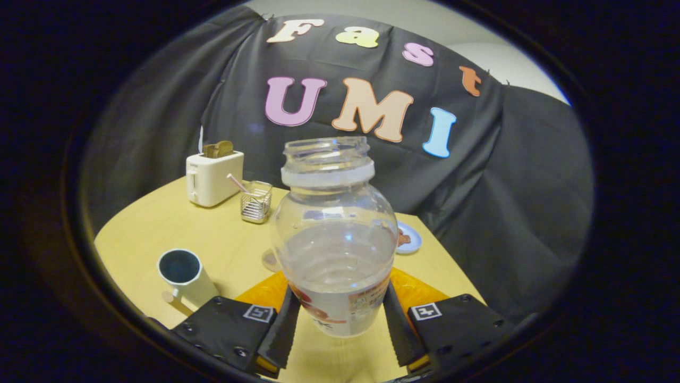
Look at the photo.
What's the distance from my viewpoint to the white toaster near (212, 175)? In m, please. Number only. 0.405
Report the depth value at the small plate near (415, 243). In m, please. Number only. 0.513
What is the depth value of the round brownish coaster near (270, 260)? In m, please. Number only. 0.299
For the log: distance between the small plate near (415, 243) and the white toaster near (212, 175)? In m, please. Number only. 0.676
ok so point (201, 192) and point (414, 302), which one is further away from the camera in this shot point (201, 192)
